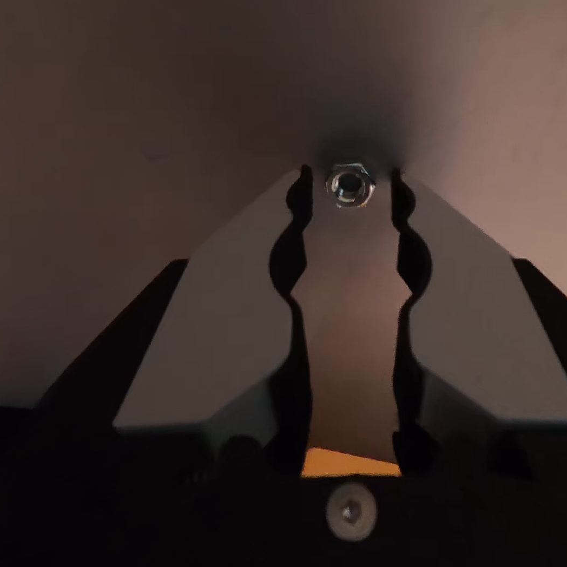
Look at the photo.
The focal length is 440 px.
less depth (the surface at column 419, row 239 vs the surface at column 5, row 255) = The surface at column 419, row 239
less depth (the surface at column 467, row 421 vs the surface at column 139, row 78) = The surface at column 467, row 421
less depth (the surface at column 230, row 500 vs the surface at column 509, row 168) = The surface at column 230, row 500
camera depth of the surface at column 153, row 116 = 0.16 meters
real distance the surface at column 230, row 500 to the surface at column 509, row 168 = 0.13 meters
3D dist the surface at column 5, row 255 to the surface at column 467, row 421 = 0.22 meters
